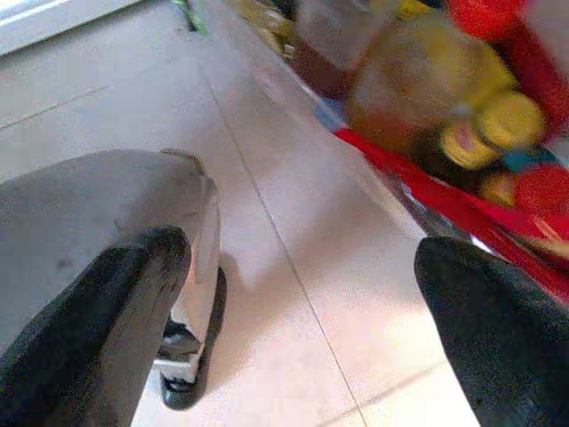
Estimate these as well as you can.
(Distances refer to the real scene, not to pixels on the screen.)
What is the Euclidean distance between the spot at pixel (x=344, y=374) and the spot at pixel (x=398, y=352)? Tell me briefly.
Just about 89 mm.
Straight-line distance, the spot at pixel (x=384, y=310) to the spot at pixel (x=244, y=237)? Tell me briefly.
242 mm
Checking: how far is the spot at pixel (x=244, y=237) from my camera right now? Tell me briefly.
568 mm, roughly.
